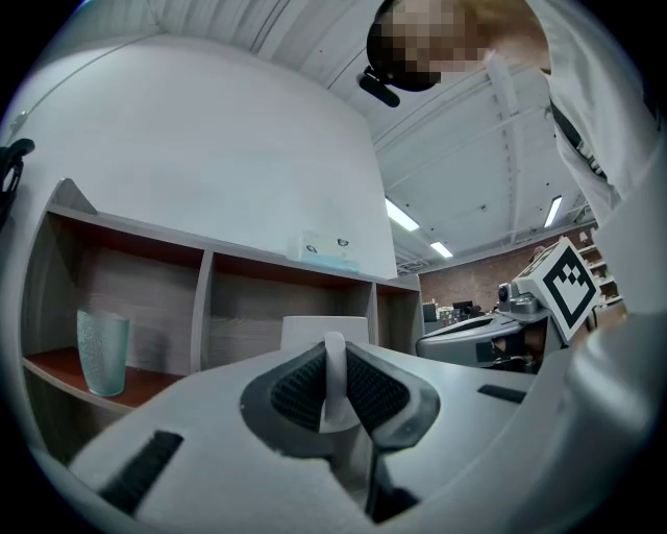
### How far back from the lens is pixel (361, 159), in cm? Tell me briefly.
Roughly 74.9 cm from the viewpoint.

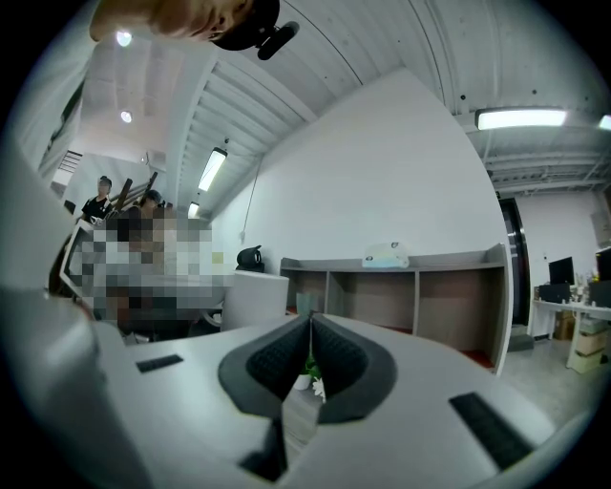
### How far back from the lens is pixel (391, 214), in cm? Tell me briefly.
Roughly 54.5 cm from the viewpoint.

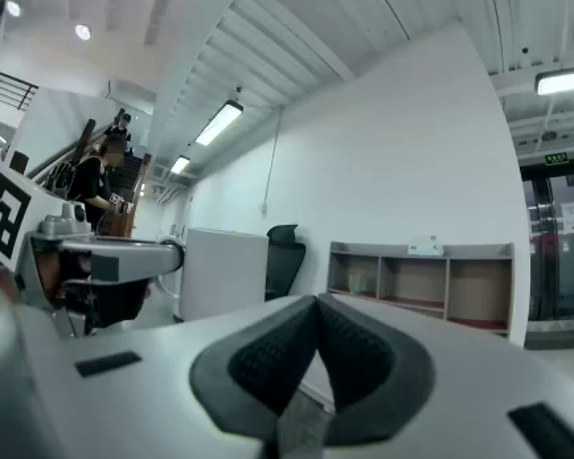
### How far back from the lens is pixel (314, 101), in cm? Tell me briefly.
Roughly 167.1 cm from the viewpoint.

